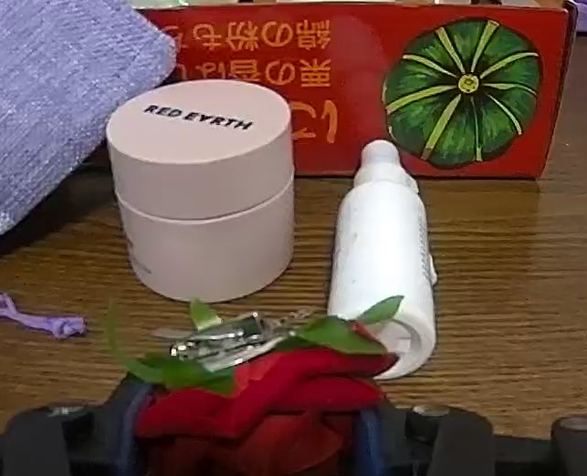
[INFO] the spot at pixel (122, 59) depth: 0.213 m.
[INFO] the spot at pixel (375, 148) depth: 0.241 m.
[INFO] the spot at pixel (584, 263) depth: 0.219 m.
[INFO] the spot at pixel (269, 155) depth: 0.189 m.
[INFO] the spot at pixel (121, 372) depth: 0.184 m.
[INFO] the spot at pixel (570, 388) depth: 0.175 m.
